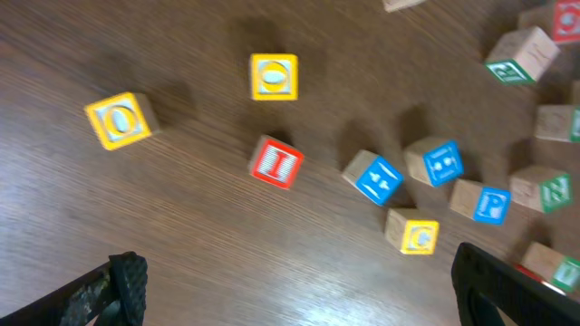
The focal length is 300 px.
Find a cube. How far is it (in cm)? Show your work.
Location: (121, 116)
Opposite edges: (113, 96), (132, 143)
Span in the image = √((132 − 113)² + (143 − 96)²) = 51 px
Actual span ≈ 3.1 cm
Depth = focal length × actual span / span in the image = 300 × 3.1 / 51 = 18.2 cm
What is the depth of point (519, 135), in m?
0.281
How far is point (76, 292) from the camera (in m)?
0.067
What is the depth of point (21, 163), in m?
0.212
